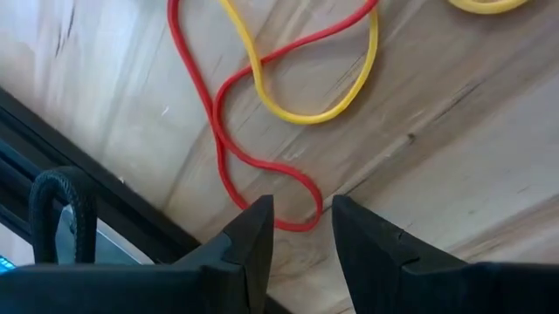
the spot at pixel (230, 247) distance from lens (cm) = 6.5
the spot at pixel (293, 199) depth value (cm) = 11.1
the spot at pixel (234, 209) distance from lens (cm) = 12.4
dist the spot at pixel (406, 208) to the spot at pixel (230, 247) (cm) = 6.4
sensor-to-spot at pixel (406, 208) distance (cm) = 9.7
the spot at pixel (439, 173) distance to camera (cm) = 8.8
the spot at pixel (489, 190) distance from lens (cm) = 8.6
